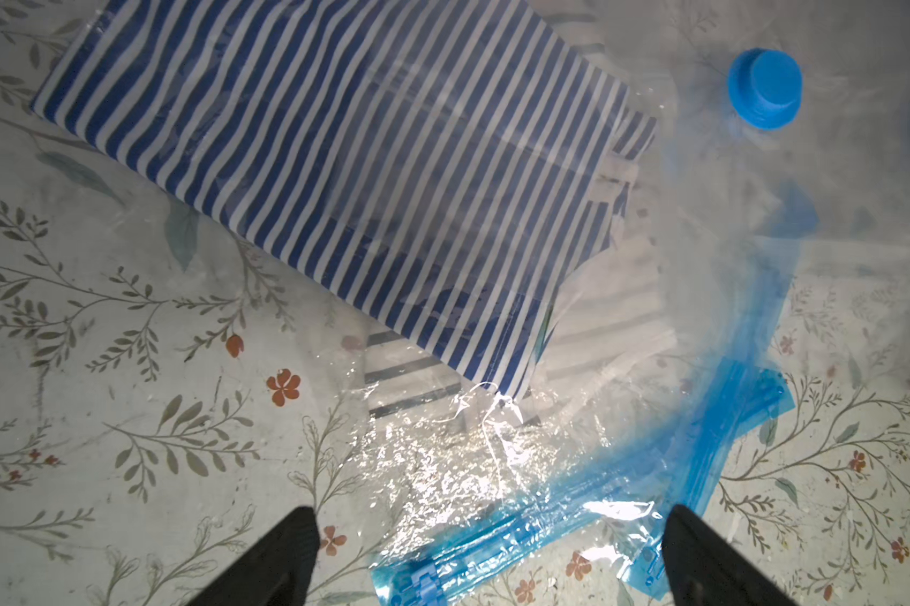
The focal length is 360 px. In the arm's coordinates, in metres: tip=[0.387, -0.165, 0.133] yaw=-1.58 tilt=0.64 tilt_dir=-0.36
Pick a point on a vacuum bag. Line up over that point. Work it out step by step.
Vacuum bag: pixel (447, 462)
Where the gripper would land: (439, 441)
Error right in the picture: about 0.005 m
Error up in the picture: about -0.012 m
Picture right, in the arm's axes = (cos(yaw), sin(yaw)) = (cos(-1.58), sin(-1.58)) = (-0.009, -1.000)
Picture up, in the arm's axes = (-sin(yaw), cos(yaw)) = (1.000, -0.009)
Move = error right * picture right + error up * picture up = 0.005 * (-0.009, -1.000) + (-0.012) * (1.000, -0.009) = (-0.012, -0.005) m
New position = tip + move = (0.387, -0.165) + (-0.012, -0.005) = (0.375, -0.170) m
Distance to move = sqrt((-0.012)^2 + (-0.005)^2) = 0.013 m
Lined up to begin with (within 0.02 m)? 0.013 < 0.02, so yes
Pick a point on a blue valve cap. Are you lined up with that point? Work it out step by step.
Blue valve cap: pixel (765, 89)
Where the gripper would land: (439, 441)
Error right in the picture: about 0.224 m
Error up in the picture: about 0.222 m
Picture right, in the arm's axes = (cos(yaw), sin(yaw)) = (cos(-1.58), sin(-1.58)) = (-0.009, -1.000)
Picture up, in the arm's axes = (-sin(yaw), cos(yaw)) = (1.000, -0.009)
Move = error right * picture right + error up * picture up = 0.224 * (-0.009, -1.000) + 0.222 * (1.000, -0.009) = (0.220, -0.226) m
New position = tip + move = (0.387, -0.165) + (0.220, -0.226) = (0.607, -0.391) m
Distance to move = sqrt(0.220^2 + (-0.226)^2) = 0.315 m
Lined up (within 0.02 m)? 0.315 >= 0.02, so no
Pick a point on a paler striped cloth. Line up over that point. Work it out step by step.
Paler striped cloth: pixel (602, 317)
Where the gripper would land: (439, 441)
Error right in the picture: about 0.106 m
Error up in the picture: about 0.069 m
Picture right, in the arm's axes = (cos(yaw), sin(yaw)) = (cos(-1.58), sin(-1.58)) = (-0.009, -1.000)
Picture up, in the arm's axes = (-sin(yaw), cos(yaw)) = (1.000, -0.009)
Move = error right * picture right + error up * picture up = 0.106 * (-0.009, -1.000) + 0.069 * (1.000, -0.009) = (0.068, -0.107) m
New position = tip + move = (0.387, -0.165) + (0.068, -0.107) = (0.455, -0.272) m
Distance to move = sqrt(0.068^2 + (-0.107)^2) = 0.127 m
Lined up to begin with (within 0.02 m)? 0.127 >= 0.02, so no
